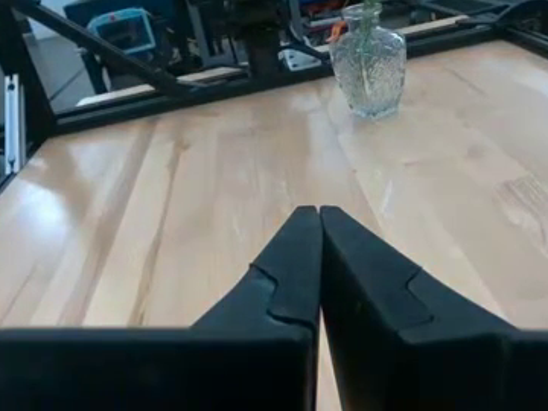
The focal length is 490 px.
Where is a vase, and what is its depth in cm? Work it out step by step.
Pixel: (369, 52)
Edge pixels: (368, 5), (368, 117)
Size in the image = 117 - 5 = 112 px
Physical size ≈ 13.0 cm
Depth = focal length * physical size / size in the image = 490 * 13.0 / 112 = 56.9 cm
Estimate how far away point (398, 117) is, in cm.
57.4
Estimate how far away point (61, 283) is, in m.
0.414
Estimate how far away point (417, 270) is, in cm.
7.4
